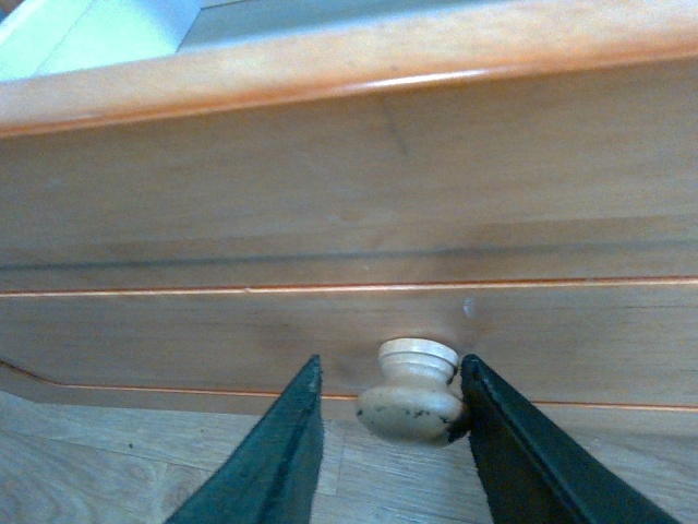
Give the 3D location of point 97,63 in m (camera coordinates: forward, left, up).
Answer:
(0.216, 0.127, 0.102)

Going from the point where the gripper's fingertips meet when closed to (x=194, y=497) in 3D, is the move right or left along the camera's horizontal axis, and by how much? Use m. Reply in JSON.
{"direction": "left", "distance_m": 0.030}

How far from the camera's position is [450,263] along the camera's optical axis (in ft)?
0.237

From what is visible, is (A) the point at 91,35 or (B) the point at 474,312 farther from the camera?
(A) the point at 91,35

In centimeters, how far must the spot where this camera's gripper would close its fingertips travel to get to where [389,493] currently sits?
33.3

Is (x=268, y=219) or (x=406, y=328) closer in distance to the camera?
(x=268, y=219)

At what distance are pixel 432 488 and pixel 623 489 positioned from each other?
356mm

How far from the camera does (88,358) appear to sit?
0.139 meters

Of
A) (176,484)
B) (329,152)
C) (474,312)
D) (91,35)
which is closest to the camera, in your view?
(329,152)

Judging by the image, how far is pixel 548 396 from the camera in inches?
4.57

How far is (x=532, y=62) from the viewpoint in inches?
1.79

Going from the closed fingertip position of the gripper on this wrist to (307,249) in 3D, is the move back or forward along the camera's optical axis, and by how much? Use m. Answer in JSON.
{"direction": "back", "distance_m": 0.027}

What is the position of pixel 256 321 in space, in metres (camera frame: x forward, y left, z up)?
(0.097, 0.021, -0.012)

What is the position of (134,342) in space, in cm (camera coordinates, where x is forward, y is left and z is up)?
(11.9, 5.9, -2.1)

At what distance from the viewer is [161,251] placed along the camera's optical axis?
0.078m

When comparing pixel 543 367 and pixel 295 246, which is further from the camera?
pixel 543 367

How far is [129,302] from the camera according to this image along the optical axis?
97mm

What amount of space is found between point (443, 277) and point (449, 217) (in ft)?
0.053

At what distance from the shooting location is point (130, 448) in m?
0.450

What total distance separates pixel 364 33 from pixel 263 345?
7.8cm

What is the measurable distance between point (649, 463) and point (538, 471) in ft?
1.255

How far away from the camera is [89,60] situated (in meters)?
0.211

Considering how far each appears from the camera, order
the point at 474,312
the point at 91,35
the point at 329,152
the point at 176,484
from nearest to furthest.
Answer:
the point at 329,152 → the point at 474,312 → the point at 91,35 → the point at 176,484

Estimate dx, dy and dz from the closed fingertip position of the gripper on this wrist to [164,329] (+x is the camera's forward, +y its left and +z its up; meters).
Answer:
(0.007, 0.054, 0.007)

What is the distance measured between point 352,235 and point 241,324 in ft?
0.145

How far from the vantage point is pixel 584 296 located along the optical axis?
0.075 metres

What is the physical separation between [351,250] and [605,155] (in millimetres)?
38
